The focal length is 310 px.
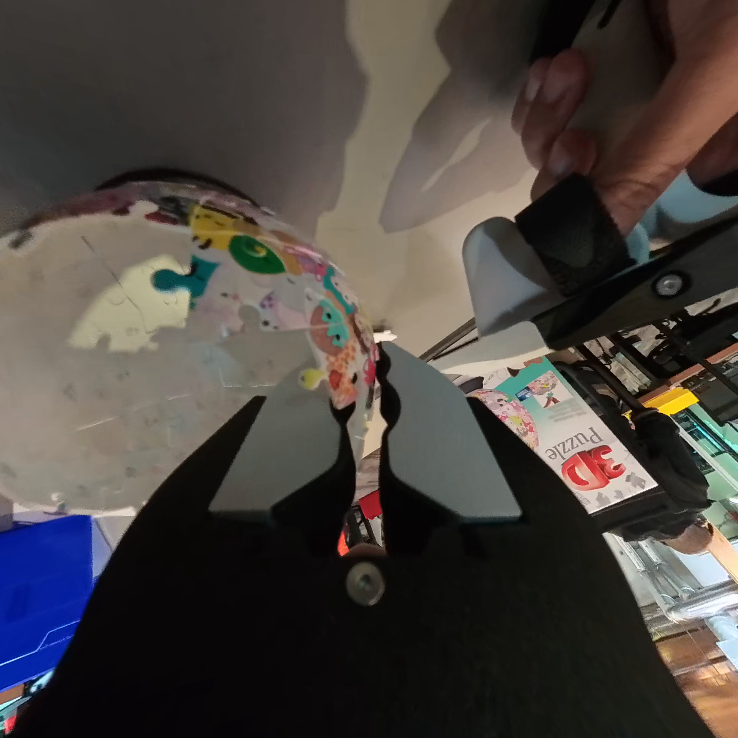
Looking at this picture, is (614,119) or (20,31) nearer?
(20,31)

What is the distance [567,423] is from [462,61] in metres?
0.32

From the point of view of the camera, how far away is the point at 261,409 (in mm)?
89

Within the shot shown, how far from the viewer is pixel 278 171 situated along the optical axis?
13.7cm

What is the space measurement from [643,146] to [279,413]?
0.13 metres

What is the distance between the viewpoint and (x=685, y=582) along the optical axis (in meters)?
4.17

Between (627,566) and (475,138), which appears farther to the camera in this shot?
(627,566)

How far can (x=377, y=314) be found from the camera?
0.24 m

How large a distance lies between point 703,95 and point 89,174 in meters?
0.19

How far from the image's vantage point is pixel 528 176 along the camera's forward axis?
19.3cm

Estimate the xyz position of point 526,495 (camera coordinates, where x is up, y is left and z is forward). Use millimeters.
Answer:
(-27, -34, 67)

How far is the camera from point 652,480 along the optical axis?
284 mm

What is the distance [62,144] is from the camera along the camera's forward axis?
10.5 centimetres

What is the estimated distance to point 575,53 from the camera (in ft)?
0.35

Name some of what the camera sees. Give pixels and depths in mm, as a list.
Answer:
- puzzle box [579, 439]: 319 mm

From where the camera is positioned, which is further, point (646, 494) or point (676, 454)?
point (676, 454)

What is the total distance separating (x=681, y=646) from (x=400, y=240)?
20.057 feet

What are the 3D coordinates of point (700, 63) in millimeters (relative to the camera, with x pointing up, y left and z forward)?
(76, -83, 78)
